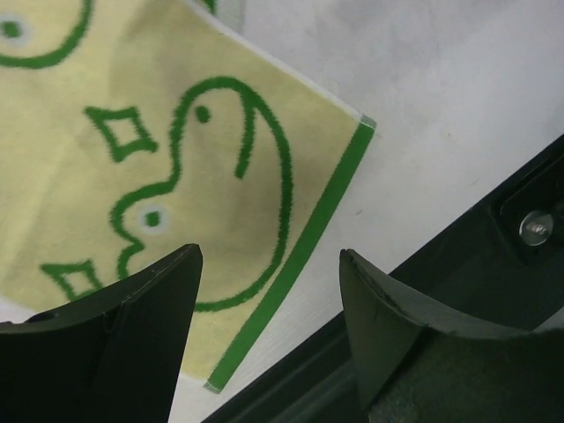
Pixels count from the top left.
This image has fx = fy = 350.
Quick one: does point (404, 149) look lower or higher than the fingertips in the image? higher
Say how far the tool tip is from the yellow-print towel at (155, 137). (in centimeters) 13
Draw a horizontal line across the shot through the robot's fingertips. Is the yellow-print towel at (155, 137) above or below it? above
